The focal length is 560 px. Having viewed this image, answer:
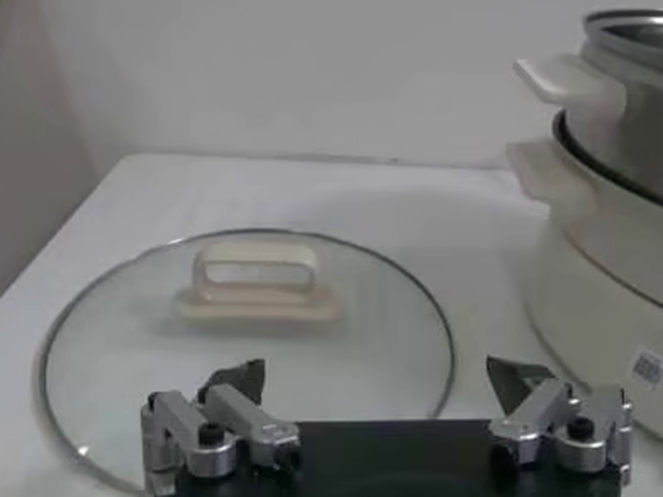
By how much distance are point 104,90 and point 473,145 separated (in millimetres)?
450

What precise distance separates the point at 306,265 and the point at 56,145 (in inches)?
18.63

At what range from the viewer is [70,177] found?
2.344ft

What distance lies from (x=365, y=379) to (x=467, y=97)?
413 mm

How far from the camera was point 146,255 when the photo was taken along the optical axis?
48.9 centimetres

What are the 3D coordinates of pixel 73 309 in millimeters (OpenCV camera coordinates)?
(-192, 45, 420)

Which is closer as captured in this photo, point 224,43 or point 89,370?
point 89,370

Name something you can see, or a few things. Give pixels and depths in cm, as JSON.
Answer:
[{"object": "lid", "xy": [245, 319], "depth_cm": 41.7}]

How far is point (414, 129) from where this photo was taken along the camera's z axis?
0.68 metres

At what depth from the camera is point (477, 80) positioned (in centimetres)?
64.6

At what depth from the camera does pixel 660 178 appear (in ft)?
0.93

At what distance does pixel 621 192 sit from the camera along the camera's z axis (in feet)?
0.98

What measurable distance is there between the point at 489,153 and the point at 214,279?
0.43 meters

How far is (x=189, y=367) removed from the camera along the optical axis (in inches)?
14.77

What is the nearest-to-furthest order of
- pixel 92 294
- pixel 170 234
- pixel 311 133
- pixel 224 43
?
pixel 92 294 < pixel 170 234 < pixel 224 43 < pixel 311 133

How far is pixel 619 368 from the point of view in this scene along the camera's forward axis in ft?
1.09

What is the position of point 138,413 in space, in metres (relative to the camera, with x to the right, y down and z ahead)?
(-0.117, 0.099, 0.341)

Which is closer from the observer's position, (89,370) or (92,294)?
(89,370)
